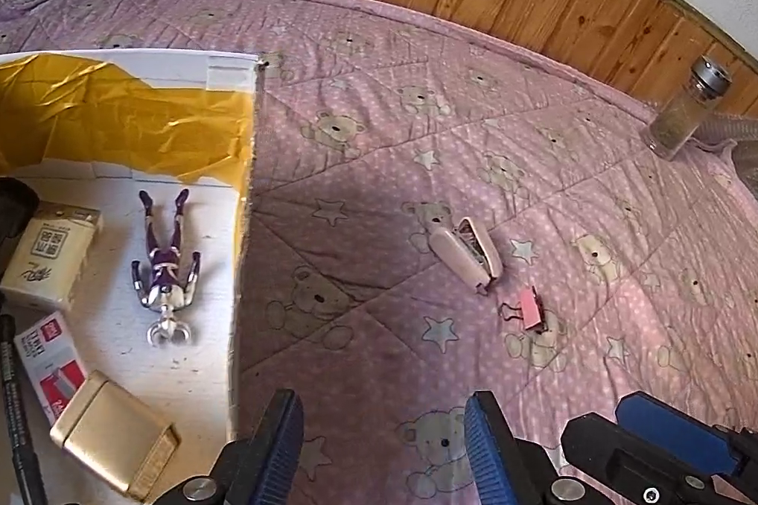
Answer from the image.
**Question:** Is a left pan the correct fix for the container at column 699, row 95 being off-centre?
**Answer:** no

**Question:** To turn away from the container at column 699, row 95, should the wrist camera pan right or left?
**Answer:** left

